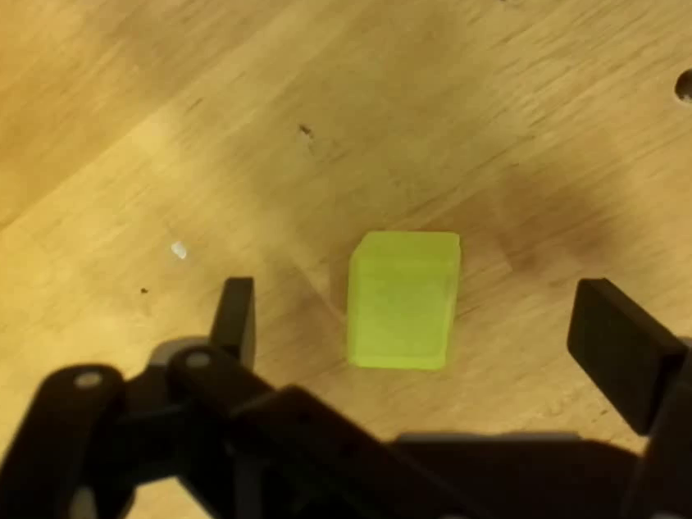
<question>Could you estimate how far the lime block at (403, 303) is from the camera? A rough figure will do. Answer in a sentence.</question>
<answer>The camera is separated from the lime block at (403, 303) by 6 inches.</answer>
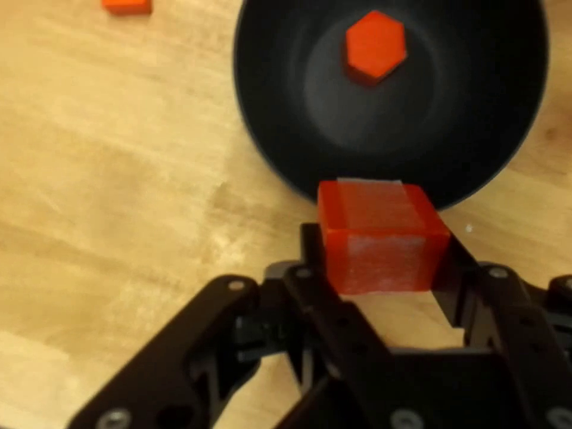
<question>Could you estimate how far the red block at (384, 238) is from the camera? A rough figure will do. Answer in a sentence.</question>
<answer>The camera is separated from the red block at (384, 238) by 6 inches.</answer>
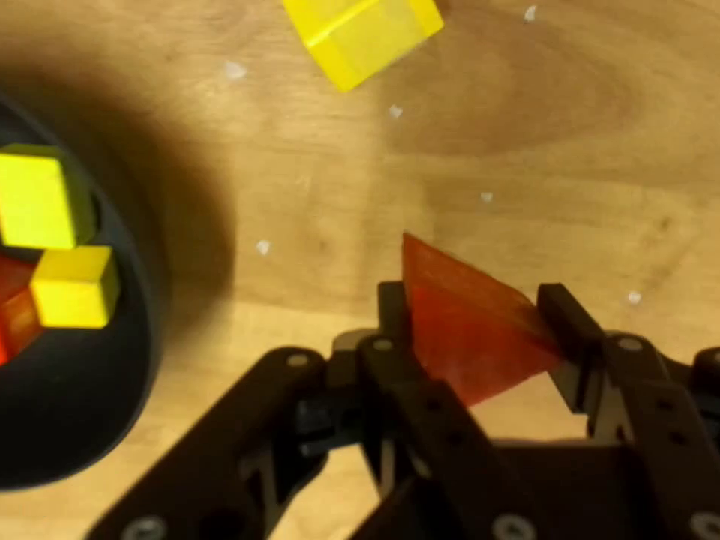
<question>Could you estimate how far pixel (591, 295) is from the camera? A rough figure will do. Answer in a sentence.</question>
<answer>The camera is separated from pixel (591, 295) by 10 inches.</answer>
